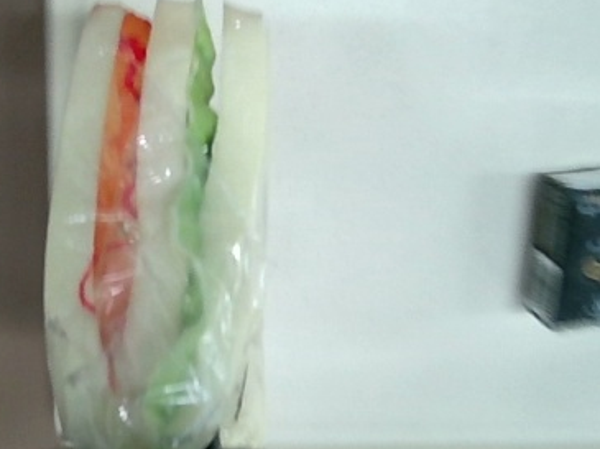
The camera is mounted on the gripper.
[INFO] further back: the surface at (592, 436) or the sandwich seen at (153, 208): The surface at (592, 436)
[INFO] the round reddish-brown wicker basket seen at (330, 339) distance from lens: Not visible
